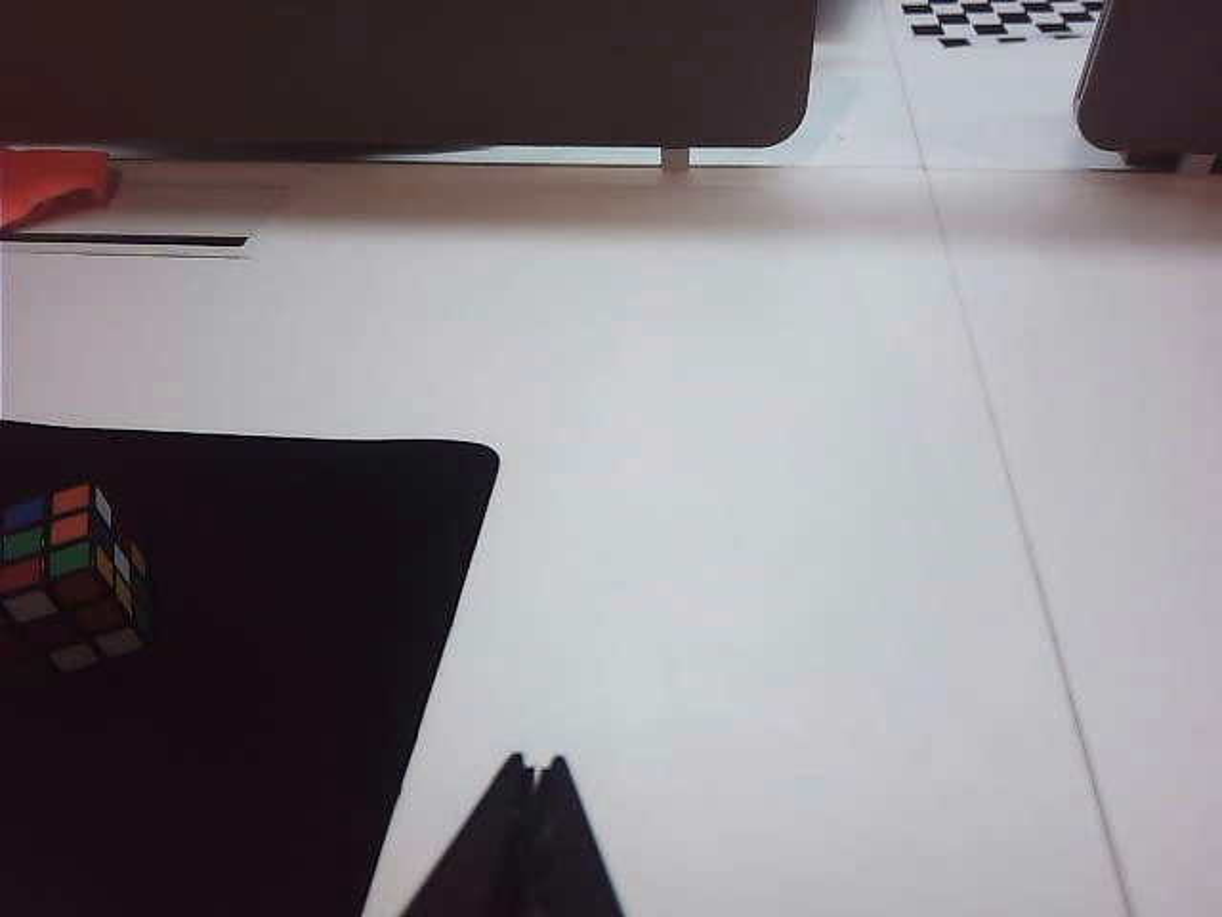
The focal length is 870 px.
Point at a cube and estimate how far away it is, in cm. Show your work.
Location: (73, 574)
Edges: (75, 484), (75, 671)
Span in pixels = 671 - 484 = 187 px
Real span ~ 8.2 cm
Depth = focal length * real span / span in pixels = 870 * 8.2 / 187 = 38.1 cm
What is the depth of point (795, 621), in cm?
39.4
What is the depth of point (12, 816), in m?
0.341
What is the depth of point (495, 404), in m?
0.516
